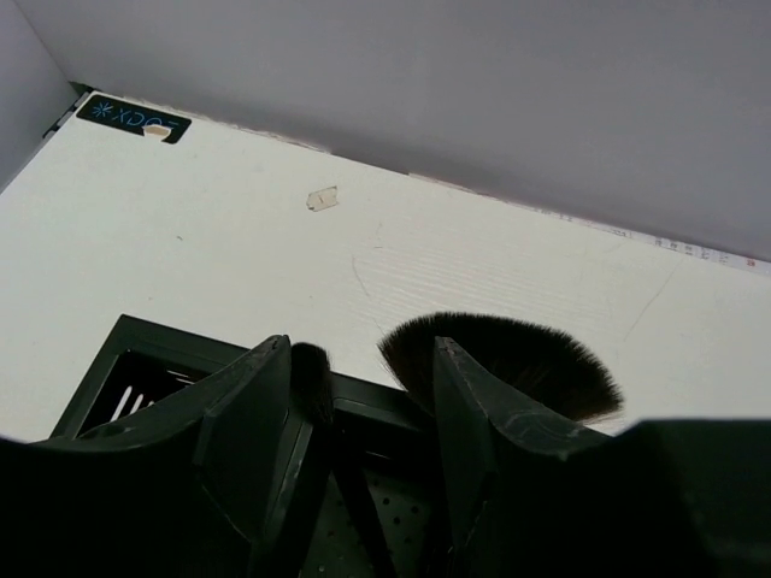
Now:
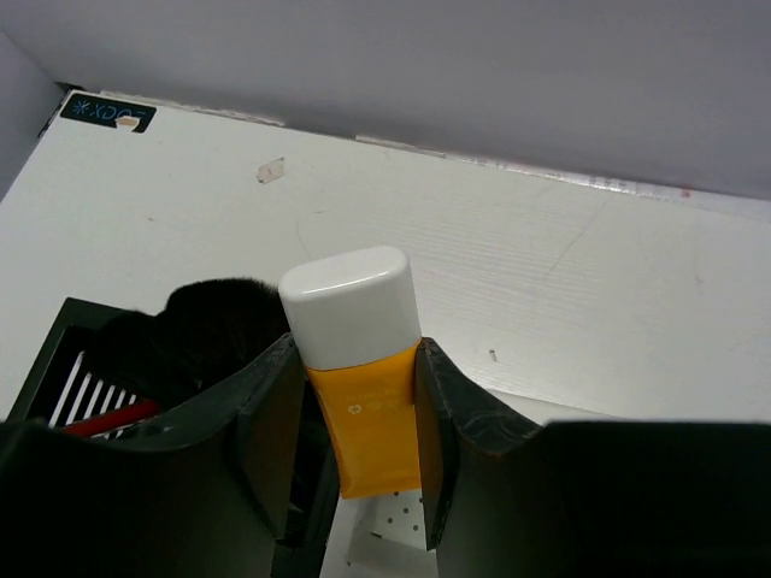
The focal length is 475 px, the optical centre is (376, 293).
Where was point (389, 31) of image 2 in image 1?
[488, 65]
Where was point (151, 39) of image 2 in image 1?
[206, 44]
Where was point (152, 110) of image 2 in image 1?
[186, 121]
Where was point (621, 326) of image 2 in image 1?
[708, 395]
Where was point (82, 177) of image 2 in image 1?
[98, 183]
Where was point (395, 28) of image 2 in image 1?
[496, 62]
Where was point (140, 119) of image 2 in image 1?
[172, 130]
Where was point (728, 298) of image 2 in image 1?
out of view
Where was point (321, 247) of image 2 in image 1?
[380, 285]
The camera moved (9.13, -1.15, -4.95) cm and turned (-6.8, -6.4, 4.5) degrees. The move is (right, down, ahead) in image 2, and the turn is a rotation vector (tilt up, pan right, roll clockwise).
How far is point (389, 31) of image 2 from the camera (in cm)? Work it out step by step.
Same point in image 1: (488, 65)
Lens distortion: small
Without the rotation = (488, 65) rotated by (6.8, 6.4, -4.5) degrees = (533, -30)
Parallax in x = 533 − 389 = 144 px
Pixels from centre = 533 − 376 = 157 px
Depth = (focal length × move right − pixels from centre × move ahead) ÷ parallax = (475 × 9.13 − 157 × (-4.95)) ÷ 144 = (4336.75 − (-777.15)) ÷ 144 = 5113.9 ÷ 144 = 35.5 cm
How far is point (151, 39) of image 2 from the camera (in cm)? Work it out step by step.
Same point in image 1: (206, 44)
Lens distortion: small
Without the rotation = (206, 44) rotated by (6.8, 6.4, -4.5) degrees = (233, -9)
Parallax in x = 233 − 151 = 82 px
Pixels from centre = 233 − 376 = -143 px
Depth = (focal length × move right − pixels from centre × move ahead) ÷ parallax = (475 × 9.13 − (-143) × (-4.95)) ÷ 82 = (4336.75 − 707.85) ÷ 82 = 3628.9 ÷ 82 = 44.3 cm
